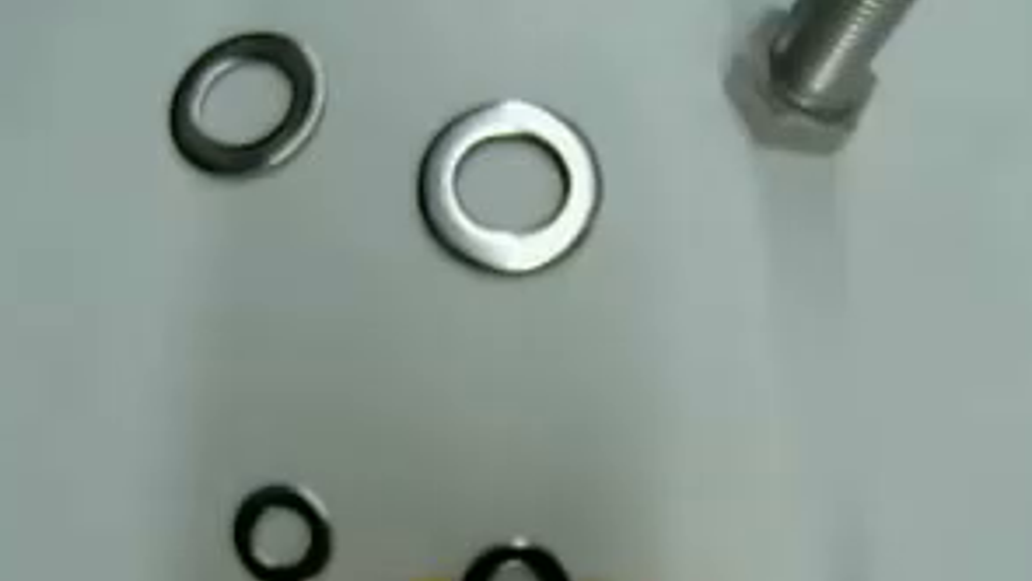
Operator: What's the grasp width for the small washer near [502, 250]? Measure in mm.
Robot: 35 mm
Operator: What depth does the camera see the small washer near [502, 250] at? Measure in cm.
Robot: 14.0 cm
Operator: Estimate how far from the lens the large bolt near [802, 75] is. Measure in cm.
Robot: 13.6 cm
